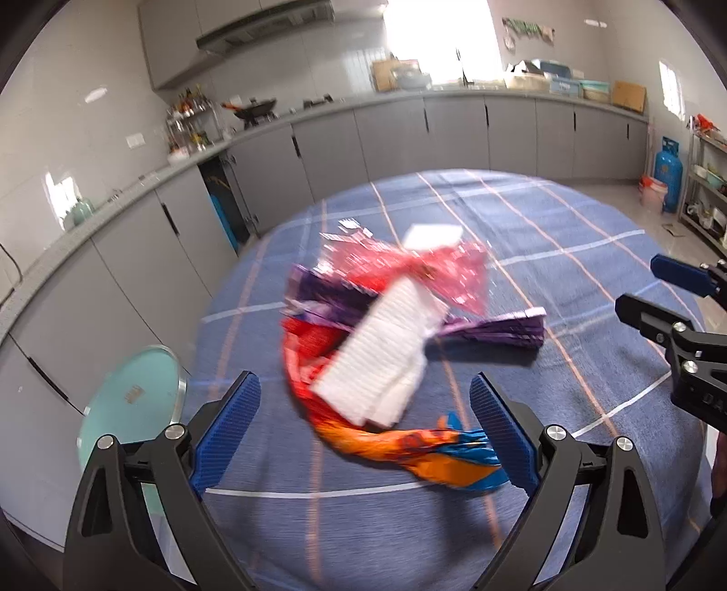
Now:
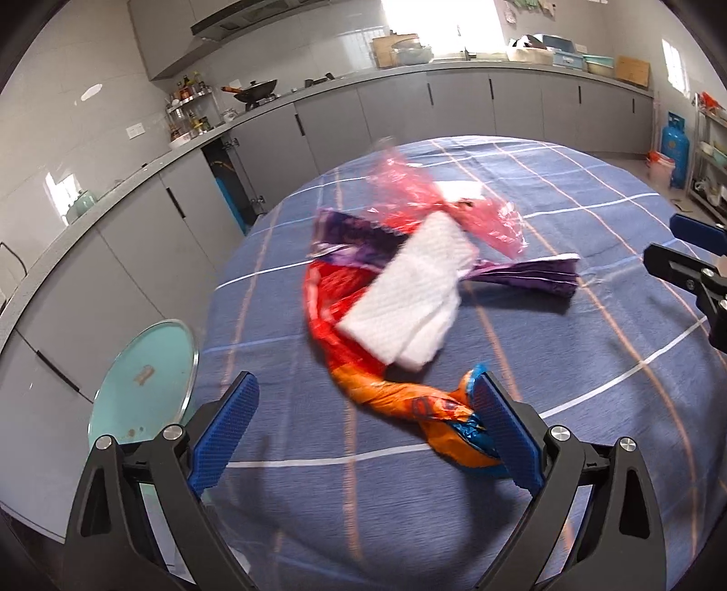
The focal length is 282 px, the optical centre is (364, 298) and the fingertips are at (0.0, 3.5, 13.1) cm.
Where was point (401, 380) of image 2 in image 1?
[371, 431]
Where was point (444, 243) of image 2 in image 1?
[413, 304]
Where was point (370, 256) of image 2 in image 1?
[341, 314]
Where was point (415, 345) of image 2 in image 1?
[382, 408]
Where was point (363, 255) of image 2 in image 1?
[335, 314]
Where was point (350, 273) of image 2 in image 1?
[322, 332]
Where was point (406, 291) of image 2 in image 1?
[375, 355]
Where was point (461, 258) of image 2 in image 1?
[428, 320]
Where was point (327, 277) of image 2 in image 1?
[301, 335]
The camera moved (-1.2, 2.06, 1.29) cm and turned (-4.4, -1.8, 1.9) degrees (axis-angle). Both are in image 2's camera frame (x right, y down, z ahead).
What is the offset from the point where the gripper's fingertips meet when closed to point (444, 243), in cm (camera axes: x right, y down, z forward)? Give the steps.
In image 1: (413, 304)
Lens distortion: small
Without the rotation = (413, 304) rotated by (4.4, 1.8, -1.9) degrees = (422, 281)
Parallax in y = 281 - 243 = 38 px
Pixels from centre = 281 - 298 = -17 px
Depth = (focal length * move down - pixels from centre * move ahead) / parallax = (282 * 2.06 - (-17) * 1.29) / 38 = (580.92 - (-21.93)) / 38 = 602.85 / 38 = 15.9 cm
Right of the camera: about 4.7 cm
Down from the camera: about -3.3 cm
Offset = (right, down, depth) - fingertips = (4.7, -3.3, 15.9) - (0.0, 3.5, 13.1) = (4.7, -6.8, 2.8) cm
Between the fingers? no
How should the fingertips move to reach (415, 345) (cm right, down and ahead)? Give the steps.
In image 1: (382, 408)
Lens distortion: too large to triangulate
Depth: about 13.6 cm
Right of the camera = (x - centre x) * depth / focal length = (415 - 364) * 13.6 / 282 = 2.5 cm
Down from the camera = (y - centre y) * depth / focal length = (345 - 298) * 13.6 / 282 = 2.3 cm
Offset = (right, down, depth) - fingertips = (2.5, 2.3, 13.6) - (0.0, 3.5, 13.1) = (2.5, -1.2, 0.5) cm
Between the fingers? maybe
